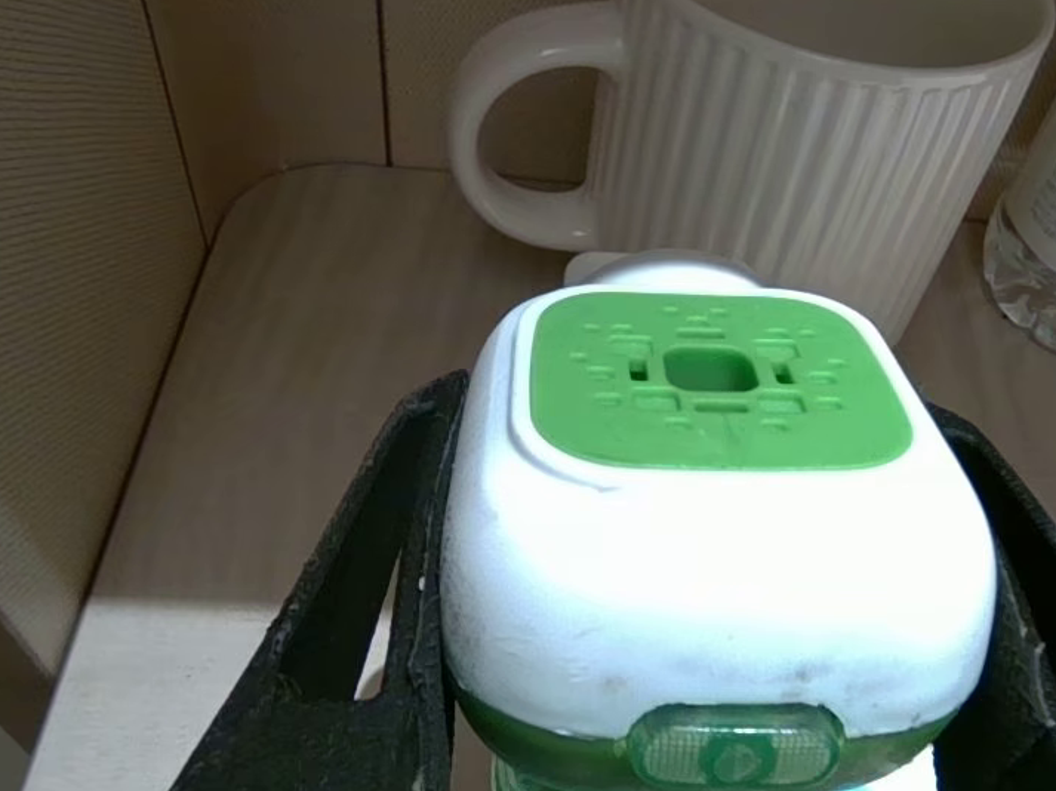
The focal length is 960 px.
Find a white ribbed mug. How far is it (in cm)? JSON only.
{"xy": [827, 113], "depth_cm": 19.0}
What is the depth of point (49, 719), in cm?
19.1
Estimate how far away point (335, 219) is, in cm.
28.9
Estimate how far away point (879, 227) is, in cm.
21.1
